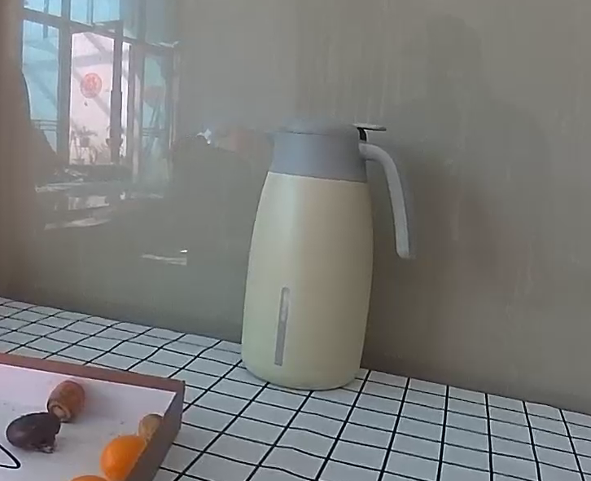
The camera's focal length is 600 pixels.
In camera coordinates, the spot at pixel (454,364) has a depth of 0.71 meters.
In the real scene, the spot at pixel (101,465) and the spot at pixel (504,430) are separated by 0.40 meters, point to point.
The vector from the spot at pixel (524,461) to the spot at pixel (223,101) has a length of 0.54 meters.
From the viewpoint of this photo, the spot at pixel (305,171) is 0.60 meters away.
